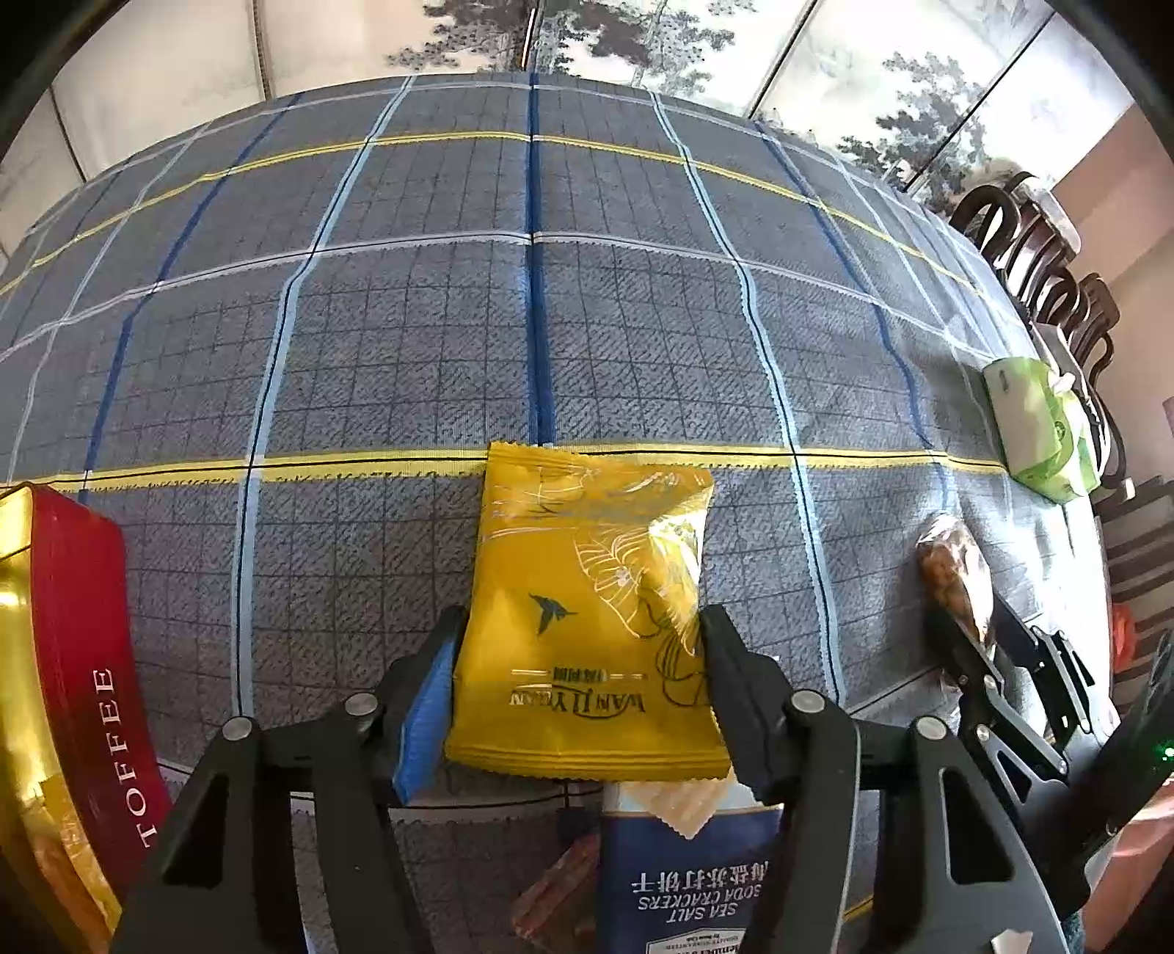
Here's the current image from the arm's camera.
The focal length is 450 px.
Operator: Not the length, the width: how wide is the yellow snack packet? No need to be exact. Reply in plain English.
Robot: It measures about 0.06 m.
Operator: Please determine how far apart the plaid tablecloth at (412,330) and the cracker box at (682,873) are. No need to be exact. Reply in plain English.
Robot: Looks like 0.19 m.
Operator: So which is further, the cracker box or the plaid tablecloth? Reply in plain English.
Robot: That's the plaid tablecloth.
